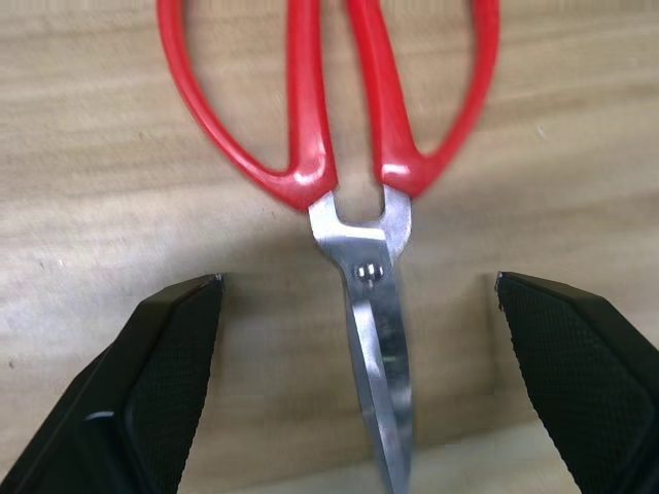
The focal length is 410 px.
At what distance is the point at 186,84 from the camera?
0.323 feet

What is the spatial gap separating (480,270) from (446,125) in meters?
0.042

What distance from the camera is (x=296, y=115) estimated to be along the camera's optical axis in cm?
10.1

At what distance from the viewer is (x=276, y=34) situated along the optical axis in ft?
0.359

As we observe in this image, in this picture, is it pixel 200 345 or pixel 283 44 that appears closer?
pixel 200 345

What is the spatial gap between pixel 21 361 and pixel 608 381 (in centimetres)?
12.9

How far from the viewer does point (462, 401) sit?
4.39 inches

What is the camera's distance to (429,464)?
110 millimetres

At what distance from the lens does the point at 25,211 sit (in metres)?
0.103

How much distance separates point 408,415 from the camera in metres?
0.106

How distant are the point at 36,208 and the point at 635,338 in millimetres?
134

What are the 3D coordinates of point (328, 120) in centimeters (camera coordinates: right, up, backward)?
(0.0, 3.4, -11.0)

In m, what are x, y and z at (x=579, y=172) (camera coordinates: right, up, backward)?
(0.074, 0.022, -0.118)

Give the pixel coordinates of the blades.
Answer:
(378, 349)

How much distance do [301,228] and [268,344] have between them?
0.104ft

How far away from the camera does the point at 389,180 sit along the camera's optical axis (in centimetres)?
10.3
